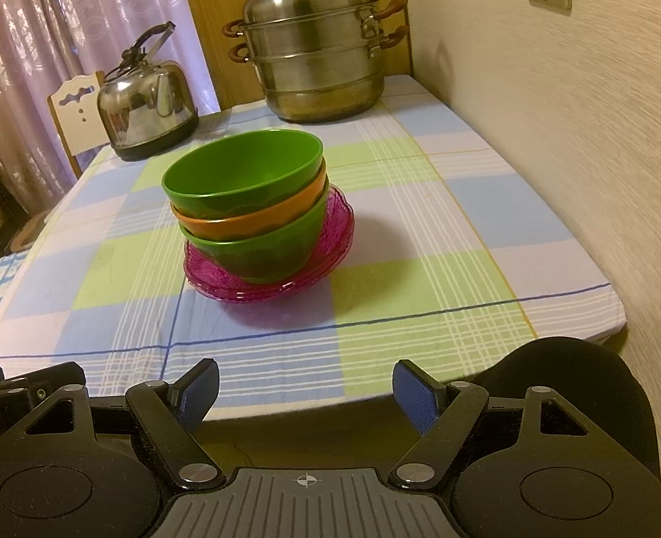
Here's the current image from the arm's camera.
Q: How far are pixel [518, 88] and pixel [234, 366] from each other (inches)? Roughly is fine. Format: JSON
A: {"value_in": 19}
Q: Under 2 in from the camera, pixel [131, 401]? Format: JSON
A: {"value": false}
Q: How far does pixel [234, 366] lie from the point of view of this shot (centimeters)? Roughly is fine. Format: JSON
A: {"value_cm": 32}
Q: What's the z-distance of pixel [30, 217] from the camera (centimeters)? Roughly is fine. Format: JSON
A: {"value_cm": 186}
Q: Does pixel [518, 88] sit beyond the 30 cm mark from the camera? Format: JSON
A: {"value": true}
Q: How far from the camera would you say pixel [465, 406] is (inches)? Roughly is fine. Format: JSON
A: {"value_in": 3}
